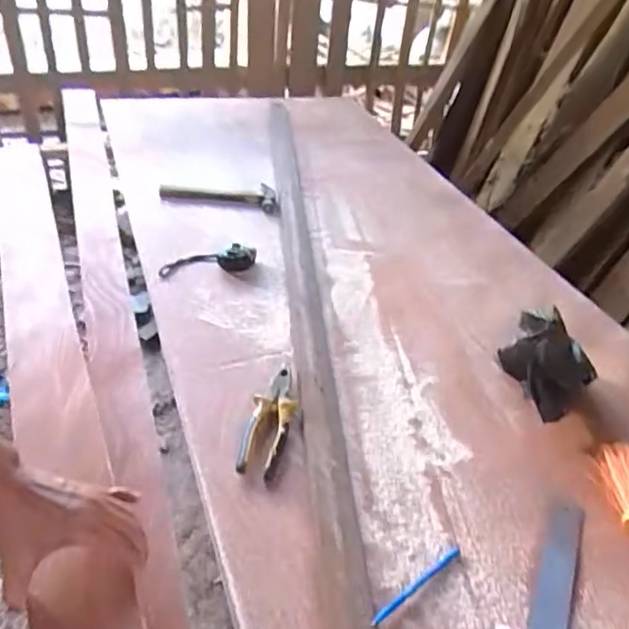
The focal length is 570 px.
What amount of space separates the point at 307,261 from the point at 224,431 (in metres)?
0.469

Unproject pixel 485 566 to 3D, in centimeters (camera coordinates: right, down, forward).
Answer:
(19.8, 29.2, 65.9)

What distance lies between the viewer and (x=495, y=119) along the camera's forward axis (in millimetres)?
2161

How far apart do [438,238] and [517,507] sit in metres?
0.672

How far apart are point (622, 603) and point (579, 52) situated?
1650mm

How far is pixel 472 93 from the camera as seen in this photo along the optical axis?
2.268 m

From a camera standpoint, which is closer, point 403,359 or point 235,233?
point 403,359

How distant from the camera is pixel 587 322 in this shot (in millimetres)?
1033

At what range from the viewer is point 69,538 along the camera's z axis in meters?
0.525

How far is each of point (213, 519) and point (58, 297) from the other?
1.365ft

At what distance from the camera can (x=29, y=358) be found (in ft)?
2.583

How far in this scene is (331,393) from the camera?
0.839m

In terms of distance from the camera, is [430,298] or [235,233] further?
[235,233]

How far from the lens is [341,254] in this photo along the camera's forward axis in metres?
1.184

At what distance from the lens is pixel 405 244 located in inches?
49.03

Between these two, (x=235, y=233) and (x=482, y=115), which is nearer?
(x=235, y=233)

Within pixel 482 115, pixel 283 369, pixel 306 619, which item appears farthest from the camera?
pixel 482 115

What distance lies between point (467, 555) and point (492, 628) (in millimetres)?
81

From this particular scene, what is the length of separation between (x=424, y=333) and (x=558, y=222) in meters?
1.234

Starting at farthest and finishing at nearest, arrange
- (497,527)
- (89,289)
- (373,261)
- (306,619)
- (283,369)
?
(373,261) → (89,289) → (283,369) → (497,527) → (306,619)

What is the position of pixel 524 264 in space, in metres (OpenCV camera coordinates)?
(0.446, -0.107, 1.213)

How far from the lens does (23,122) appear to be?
233.4cm

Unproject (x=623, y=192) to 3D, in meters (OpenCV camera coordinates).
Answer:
(0.964, -0.380, 1.777)
